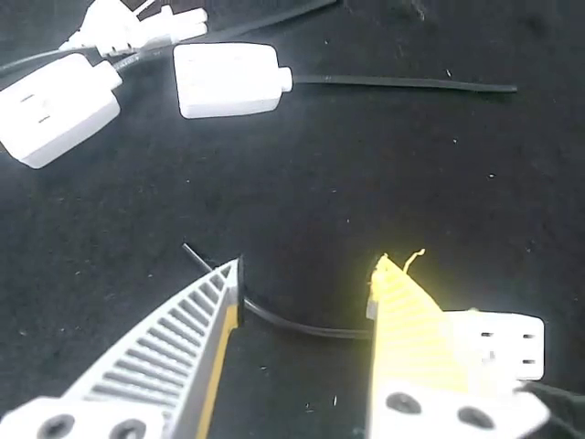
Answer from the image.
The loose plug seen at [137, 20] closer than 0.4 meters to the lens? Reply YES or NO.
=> YES
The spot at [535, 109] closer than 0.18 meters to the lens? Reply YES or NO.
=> NO
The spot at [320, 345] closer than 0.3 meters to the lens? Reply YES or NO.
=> YES
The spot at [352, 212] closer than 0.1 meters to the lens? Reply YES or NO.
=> NO
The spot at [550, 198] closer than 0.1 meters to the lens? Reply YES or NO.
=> NO
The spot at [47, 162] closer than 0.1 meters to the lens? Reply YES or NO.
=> NO
